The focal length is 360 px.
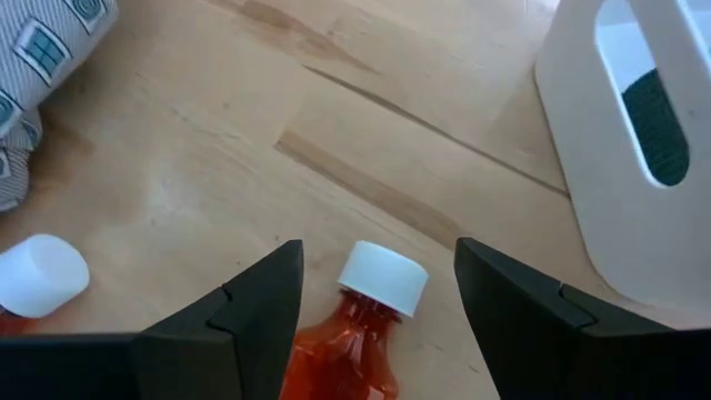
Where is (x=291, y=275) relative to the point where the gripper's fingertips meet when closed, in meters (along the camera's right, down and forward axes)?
(-0.026, 0.000, -0.021)

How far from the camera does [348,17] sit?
19.0 centimetres

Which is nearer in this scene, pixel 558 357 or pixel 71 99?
pixel 558 357

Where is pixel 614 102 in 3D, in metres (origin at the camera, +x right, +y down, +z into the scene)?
(0.080, -0.030, 0.110)

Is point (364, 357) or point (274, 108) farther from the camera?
point (274, 108)

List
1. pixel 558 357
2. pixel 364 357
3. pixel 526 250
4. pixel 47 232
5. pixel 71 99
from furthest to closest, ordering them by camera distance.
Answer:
pixel 71 99, pixel 47 232, pixel 526 250, pixel 364 357, pixel 558 357

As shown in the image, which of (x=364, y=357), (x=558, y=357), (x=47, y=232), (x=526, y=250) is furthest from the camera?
(x=47, y=232)

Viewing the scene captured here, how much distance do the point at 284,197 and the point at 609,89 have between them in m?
0.129

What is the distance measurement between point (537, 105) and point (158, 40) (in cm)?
20.1

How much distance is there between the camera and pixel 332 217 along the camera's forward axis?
16.4cm

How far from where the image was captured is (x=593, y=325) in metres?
0.061

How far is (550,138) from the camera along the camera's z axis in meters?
0.161

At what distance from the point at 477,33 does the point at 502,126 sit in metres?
0.050

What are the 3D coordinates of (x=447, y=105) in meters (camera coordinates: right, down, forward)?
(0.045, -0.045, 0.172)

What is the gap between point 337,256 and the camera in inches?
6.29

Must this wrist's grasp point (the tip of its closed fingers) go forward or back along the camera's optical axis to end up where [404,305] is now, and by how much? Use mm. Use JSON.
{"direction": "forward", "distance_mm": 19}

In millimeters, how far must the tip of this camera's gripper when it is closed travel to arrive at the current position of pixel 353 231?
54

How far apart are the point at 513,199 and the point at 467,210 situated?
0.069ft

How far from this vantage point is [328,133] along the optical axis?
6.87 inches

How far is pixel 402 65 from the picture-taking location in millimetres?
179

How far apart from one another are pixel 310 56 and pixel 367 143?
5.7 centimetres

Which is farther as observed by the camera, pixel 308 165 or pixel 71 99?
pixel 71 99

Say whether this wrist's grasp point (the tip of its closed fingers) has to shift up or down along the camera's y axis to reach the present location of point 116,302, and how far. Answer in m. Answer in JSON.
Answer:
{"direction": "down", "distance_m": 0.028}

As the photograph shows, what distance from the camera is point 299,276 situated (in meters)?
0.096

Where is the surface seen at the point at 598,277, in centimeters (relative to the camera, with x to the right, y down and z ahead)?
(10.0, 3.1, 14.7)

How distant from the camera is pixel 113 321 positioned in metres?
0.160

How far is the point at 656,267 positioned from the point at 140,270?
7.80 inches
